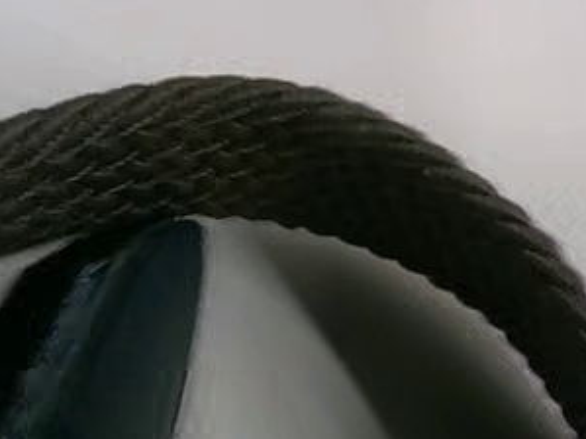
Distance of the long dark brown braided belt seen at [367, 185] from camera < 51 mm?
Nope.
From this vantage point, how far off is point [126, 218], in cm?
Its depth is about 8.5 cm.
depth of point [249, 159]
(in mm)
Estimated at 86 mm.
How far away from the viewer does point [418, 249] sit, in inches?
Approximately 3.5 in.
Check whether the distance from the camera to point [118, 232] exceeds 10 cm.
Nope.
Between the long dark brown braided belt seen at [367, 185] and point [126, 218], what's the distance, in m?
0.026 m or so.
